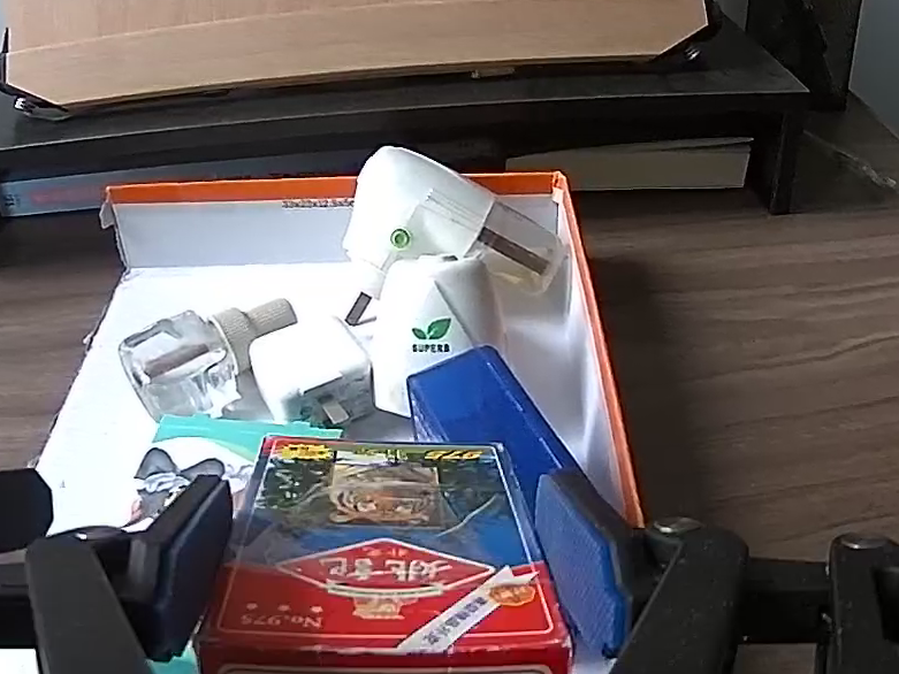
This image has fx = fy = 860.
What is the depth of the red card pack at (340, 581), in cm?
12.2
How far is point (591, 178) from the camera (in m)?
0.463
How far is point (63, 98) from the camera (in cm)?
42.5
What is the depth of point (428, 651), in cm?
10.0
